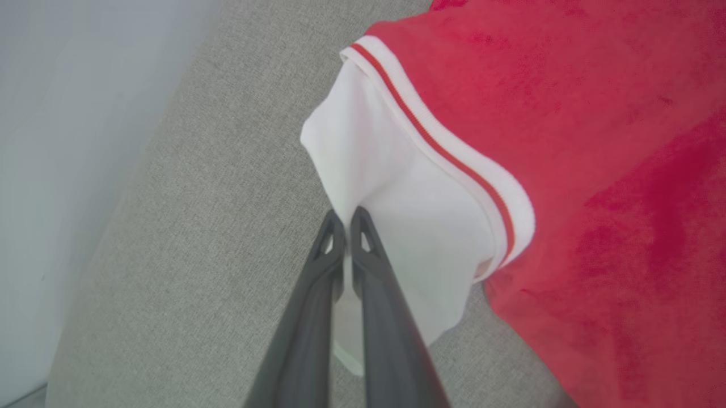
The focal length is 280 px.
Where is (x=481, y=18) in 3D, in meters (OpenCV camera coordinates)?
(0.073, -0.107, 0.166)

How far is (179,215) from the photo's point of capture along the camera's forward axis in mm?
202

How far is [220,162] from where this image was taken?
19.5cm

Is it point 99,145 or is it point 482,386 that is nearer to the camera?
point 482,386

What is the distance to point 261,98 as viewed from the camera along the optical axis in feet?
0.627

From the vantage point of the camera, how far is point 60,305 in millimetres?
239

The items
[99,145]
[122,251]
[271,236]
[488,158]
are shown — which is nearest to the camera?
[488,158]

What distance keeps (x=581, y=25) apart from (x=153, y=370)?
37.7 centimetres

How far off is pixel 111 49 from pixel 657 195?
1.556 feet

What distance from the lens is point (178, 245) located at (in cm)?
20.1

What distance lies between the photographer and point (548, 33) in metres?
0.164

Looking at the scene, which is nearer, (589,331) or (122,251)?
(589,331)

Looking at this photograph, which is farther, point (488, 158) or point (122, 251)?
point (122, 251)

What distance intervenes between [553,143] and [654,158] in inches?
2.28

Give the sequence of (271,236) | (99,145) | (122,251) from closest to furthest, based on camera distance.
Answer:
(271,236)
(122,251)
(99,145)

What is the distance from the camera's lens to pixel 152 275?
20.6 cm

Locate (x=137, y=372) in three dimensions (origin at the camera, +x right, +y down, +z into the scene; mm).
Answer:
(-174, 139, 206)

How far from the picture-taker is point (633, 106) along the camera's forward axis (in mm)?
152

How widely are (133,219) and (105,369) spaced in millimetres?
129

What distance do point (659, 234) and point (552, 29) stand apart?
0.133m

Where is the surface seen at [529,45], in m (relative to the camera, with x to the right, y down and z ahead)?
(0.101, -0.091, 0.164)

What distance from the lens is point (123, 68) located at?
0.985 feet

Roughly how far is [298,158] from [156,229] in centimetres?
12.9
